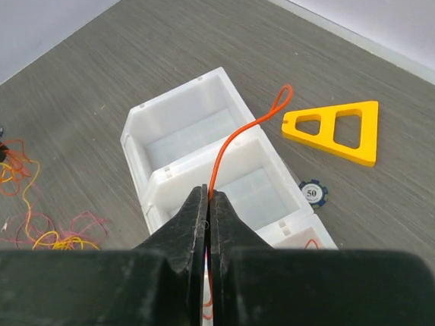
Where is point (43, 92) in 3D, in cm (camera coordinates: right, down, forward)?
(-34.1, -13.9, 63.5)

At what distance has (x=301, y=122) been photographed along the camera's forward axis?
0.475m

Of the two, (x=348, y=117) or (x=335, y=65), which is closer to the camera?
(x=348, y=117)

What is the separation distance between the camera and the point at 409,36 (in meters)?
0.483

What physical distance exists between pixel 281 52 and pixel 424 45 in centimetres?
20.9

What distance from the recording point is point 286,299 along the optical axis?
32 millimetres

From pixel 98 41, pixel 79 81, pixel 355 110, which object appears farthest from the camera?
pixel 98 41

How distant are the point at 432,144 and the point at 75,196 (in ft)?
1.668

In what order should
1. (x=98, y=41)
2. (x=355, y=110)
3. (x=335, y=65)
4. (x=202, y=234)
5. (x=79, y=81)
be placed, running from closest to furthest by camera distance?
1. (x=202, y=234)
2. (x=355, y=110)
3. (x=335, y=65)
4. (x=79, y=81)
5. (x=98, y=41)

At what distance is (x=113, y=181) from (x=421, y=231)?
0.416 m

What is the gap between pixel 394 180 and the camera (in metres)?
0.412

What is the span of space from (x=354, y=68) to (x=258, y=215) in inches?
11.02

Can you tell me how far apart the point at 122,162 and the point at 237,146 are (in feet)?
0.689

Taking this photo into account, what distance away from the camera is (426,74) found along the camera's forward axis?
477 mm

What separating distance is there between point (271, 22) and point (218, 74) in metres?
0.219

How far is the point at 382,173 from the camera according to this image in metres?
0.419

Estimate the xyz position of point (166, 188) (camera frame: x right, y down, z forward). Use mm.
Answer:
(-62, 32, 402)

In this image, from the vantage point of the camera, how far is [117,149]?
1.730ft

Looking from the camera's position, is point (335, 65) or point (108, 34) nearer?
point (335, 65)

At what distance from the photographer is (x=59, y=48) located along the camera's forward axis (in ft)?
2.273

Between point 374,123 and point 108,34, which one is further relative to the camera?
point 108,34

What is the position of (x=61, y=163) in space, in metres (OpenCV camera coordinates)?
(-0.257, 0.001, 0.538)

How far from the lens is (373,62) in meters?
0.505
